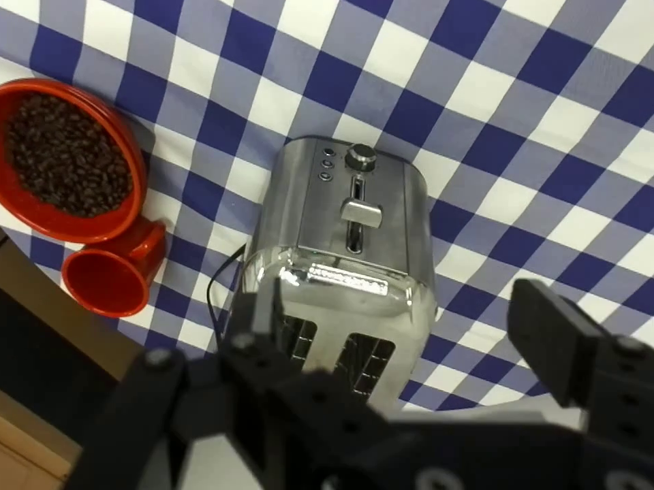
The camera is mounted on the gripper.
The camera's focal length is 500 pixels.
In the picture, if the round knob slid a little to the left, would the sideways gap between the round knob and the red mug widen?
no
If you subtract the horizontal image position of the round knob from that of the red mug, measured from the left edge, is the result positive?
no
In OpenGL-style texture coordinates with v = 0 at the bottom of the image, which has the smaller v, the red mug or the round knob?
the red mug
